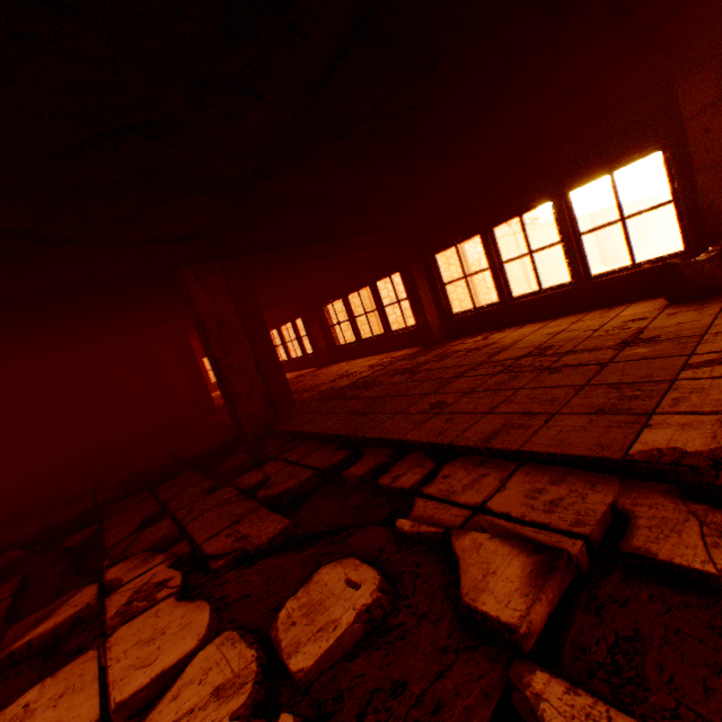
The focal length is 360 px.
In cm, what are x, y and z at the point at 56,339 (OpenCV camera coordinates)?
(-588, -43, 698)

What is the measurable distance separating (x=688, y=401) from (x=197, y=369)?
10.0 m

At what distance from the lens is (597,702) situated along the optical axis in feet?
3.19

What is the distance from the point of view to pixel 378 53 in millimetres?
2324

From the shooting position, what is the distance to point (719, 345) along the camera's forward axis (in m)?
2.76

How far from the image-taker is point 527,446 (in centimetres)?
225

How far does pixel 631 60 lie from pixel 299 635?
5557mm

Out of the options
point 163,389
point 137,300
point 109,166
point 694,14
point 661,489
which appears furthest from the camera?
point 163,389

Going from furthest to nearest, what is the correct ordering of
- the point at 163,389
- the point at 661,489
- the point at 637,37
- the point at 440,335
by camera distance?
the point at 163,389
the point at 440,335
the point at 637,37
the point at 661,489

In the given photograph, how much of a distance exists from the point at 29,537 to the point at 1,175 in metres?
4.04

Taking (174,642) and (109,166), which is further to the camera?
(109,166)

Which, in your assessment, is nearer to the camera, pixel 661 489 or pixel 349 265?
pixel 661 489

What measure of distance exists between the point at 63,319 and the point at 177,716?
21.2ft

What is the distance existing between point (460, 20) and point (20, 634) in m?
4.67

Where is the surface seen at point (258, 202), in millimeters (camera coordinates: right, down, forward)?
(-1116, -1733, 3947)

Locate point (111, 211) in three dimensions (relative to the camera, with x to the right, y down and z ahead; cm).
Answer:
(-213, -128, 308)

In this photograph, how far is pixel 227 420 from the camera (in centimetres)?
773

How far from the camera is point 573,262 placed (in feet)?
19.6

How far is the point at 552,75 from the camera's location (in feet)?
11.1

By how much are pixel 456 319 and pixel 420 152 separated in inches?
177

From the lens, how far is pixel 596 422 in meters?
2.24

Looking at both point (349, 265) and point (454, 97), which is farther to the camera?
point (349, 265)

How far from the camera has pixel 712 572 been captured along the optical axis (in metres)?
1.21
